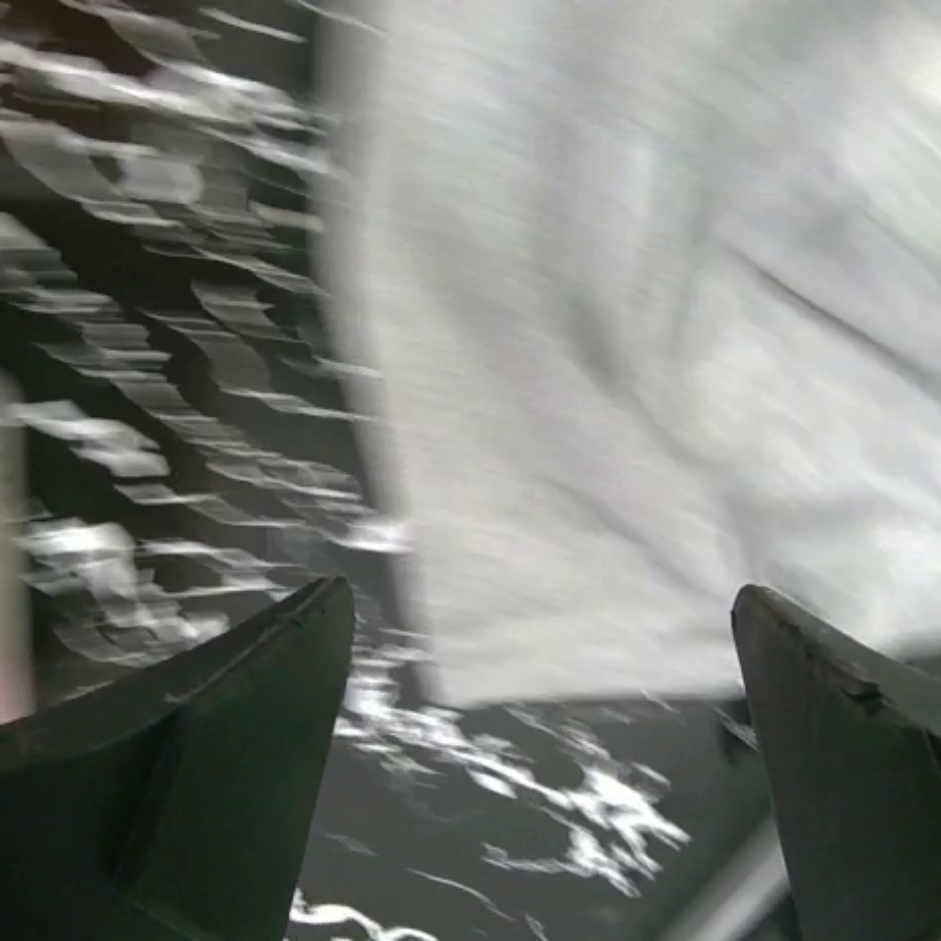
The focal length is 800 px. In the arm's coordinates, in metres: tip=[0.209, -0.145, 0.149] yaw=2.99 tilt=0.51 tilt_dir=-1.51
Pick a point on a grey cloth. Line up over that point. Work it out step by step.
Grey cloth: pixel (669, 259)
Where the gripper would land: (595, 403)
Offset right in the picture ≈ 0.024 m
Offset up in the picture ≈ 0.050 m
Picture right, in the arm's axes = (cos(yaw), sin(yaw)) = (cos(2.99), sin(2.99)) = (-0.989, 0.151)
Picture up, in the arm's axes = (-sin(yaw), cos(yaw)) = (-0.151, -0.989)
Move = offset right · picture right + offset up · picture up = 0.024 · (-0.989, 0.151) + 0.050 · (-0.151, -0.989) = (-0.031, -0.046) m
New position = tip + move = (0.209, -0.145) + (-0.031, -0.046) = (0.178, -0.191) m
Length of the move = √((-0.031)² + (-0.046)²) = 0.055 m
Lined up before the move (within 0.02 m)? 0.055 ≥ 0.02, so no
